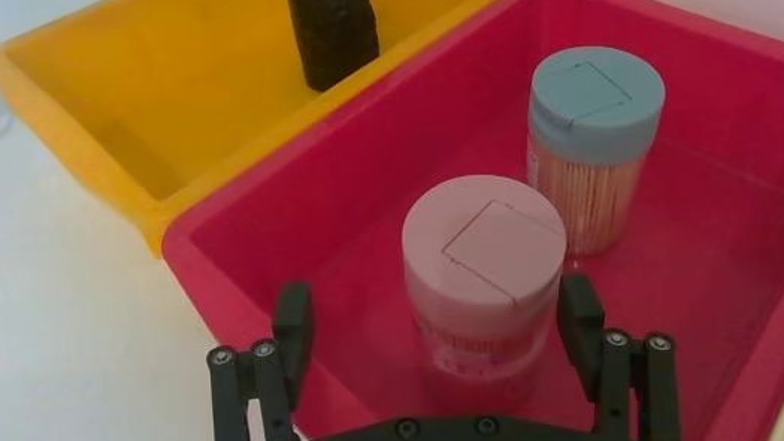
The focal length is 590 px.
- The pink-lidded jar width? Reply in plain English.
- A gripper closing on the pink-lidded jar needs an opening of about 4.6 centimeters.
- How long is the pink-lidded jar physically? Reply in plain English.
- The estimate for the length of the pink-lidded jar is 6.6 centimeters.
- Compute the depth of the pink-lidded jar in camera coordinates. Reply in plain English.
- Measured from the camera, the pink-lidded jar is 17.2 centimeters away.
